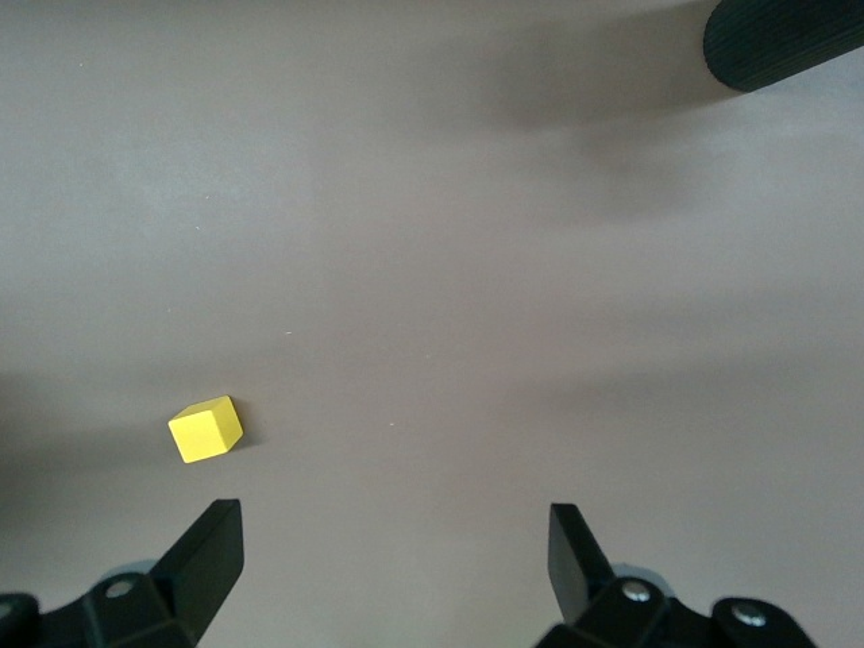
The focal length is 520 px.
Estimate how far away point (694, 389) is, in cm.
57.7
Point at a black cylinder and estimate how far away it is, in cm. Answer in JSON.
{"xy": [783, 39], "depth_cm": 40.1}
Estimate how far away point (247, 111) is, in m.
0.523
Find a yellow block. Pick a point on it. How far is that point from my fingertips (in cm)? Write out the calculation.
Where the fingertips would meet: at (401, 516), depth ≈ 16.4 cm
Yellow block: at (207, 429), depth ≈ 53.4 cm
Ahead = object depth - fingertip depth = 53.4 - 16.4 = 37.0 cm
Right of the fingertips ≈ -22.4 cm
Down from the fingertips ≈ 4.7 cm
Straight-line distance = √(ahead² + right² + down²) = √(37.0² + (-22.4)² + 4.7²) = 43.5 cm
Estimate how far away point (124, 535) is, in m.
0.617
